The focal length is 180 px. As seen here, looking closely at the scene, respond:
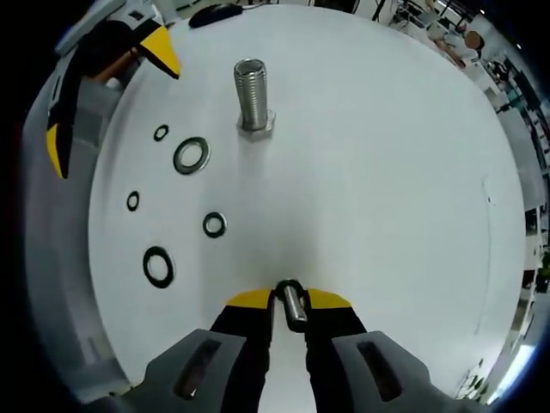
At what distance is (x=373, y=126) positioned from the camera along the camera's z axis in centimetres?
14.9

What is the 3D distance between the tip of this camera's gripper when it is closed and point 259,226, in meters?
0.054

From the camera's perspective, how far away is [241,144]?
14.0 cm

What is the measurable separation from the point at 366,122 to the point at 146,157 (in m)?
0.217

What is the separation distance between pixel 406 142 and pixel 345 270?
146mm

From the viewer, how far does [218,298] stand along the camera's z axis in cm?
12.1

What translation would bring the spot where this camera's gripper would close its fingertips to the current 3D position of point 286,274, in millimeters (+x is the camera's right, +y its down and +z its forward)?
(0, -16, 1)

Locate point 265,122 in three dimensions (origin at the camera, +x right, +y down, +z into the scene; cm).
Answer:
(-1.2, -6.8, 12.9)

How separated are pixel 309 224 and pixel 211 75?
0.634 ft

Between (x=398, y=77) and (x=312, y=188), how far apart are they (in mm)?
232

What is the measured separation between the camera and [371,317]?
123 millimetres

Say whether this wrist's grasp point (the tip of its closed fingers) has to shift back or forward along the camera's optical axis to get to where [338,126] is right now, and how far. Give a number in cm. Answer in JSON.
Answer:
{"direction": "forward", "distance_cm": 2.1}

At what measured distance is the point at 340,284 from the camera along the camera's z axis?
0.127 metres

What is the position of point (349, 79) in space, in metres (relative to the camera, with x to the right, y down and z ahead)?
(0.078, -0.150, 0.159)

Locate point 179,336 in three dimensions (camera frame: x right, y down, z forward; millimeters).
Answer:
(-90, 111, 113)

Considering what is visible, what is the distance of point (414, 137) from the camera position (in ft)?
0.498

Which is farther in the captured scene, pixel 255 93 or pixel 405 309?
pixel 405 309

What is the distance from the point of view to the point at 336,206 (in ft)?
0.444

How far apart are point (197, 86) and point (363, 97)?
7.14 inches

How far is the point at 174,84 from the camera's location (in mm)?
152

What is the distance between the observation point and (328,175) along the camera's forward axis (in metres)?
0.139

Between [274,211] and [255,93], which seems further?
[274,211]

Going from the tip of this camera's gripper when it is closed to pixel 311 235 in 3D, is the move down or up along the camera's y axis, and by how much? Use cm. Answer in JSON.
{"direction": "up", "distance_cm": 4.4}

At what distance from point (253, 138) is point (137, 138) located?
13.4cm
